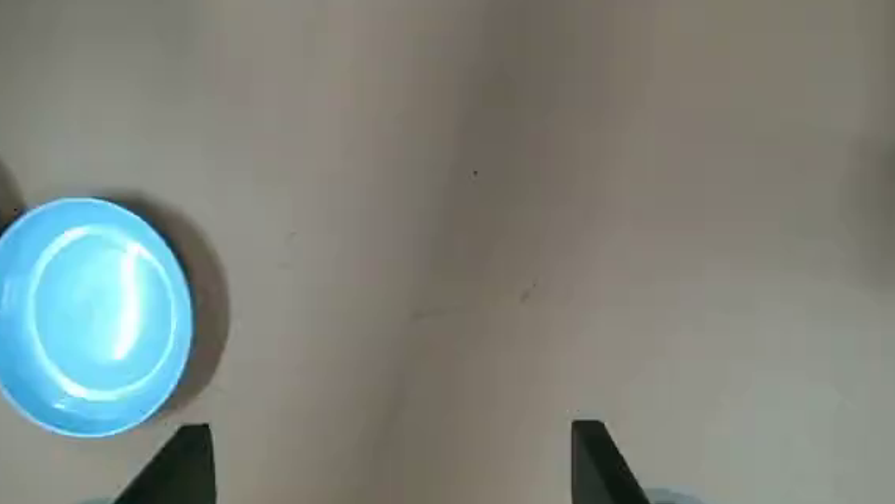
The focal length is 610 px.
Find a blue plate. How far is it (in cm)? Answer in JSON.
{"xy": [85, 299], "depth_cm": 52.2}
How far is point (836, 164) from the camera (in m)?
0.423
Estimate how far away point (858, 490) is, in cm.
42.5
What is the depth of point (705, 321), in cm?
44.0
